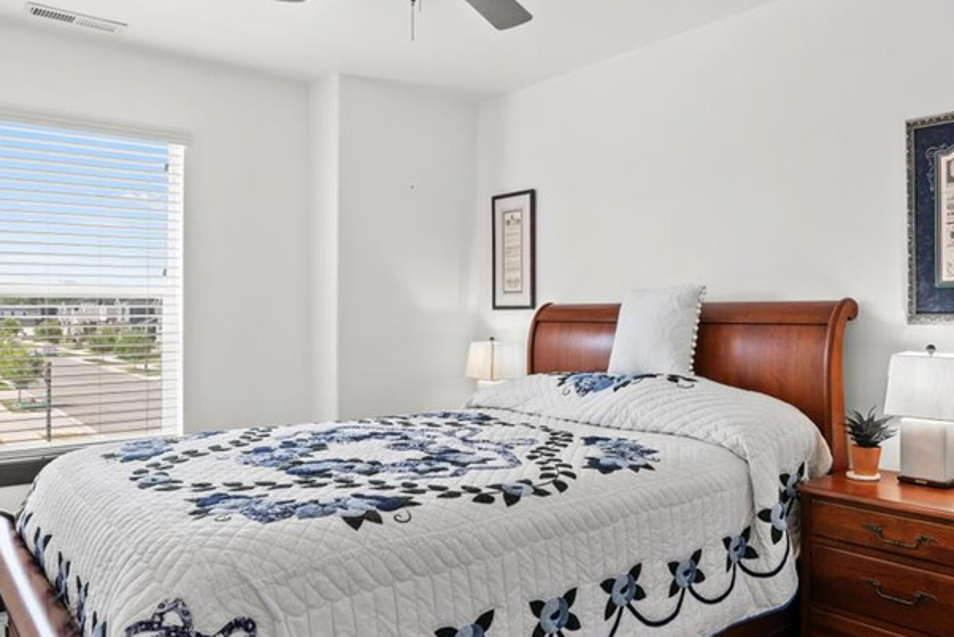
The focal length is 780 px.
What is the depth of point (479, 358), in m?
4.418
